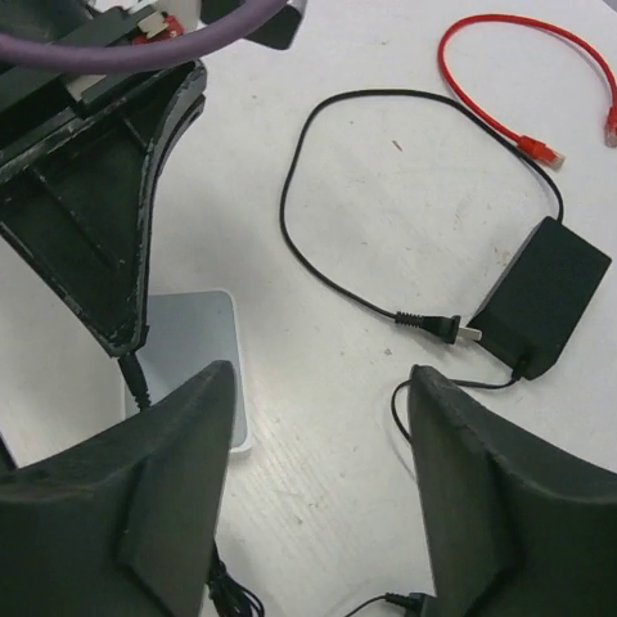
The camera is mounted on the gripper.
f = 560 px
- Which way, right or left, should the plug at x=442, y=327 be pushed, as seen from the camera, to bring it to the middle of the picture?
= left
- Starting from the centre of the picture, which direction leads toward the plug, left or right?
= right
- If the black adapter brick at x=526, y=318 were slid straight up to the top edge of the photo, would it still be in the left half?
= no
